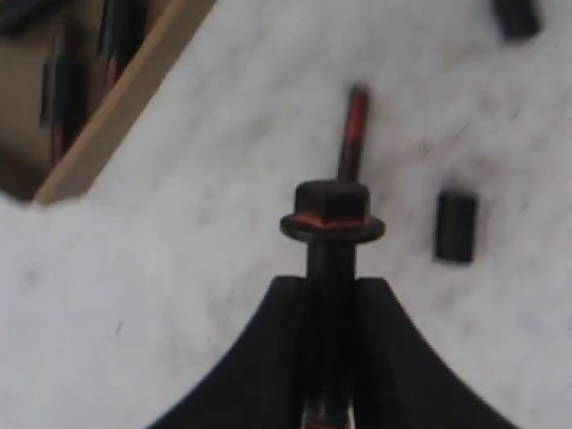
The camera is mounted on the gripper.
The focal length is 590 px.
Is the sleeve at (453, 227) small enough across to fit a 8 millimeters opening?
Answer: no
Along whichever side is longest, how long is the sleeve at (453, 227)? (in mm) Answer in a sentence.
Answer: The actual length of the sleeve at (453, 227) is close to 32 millimeters.
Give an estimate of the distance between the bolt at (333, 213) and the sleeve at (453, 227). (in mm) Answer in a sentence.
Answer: Going straight from the bolt at (333, 213) to the sleeve at (453, 227) covers 170 millimeters.
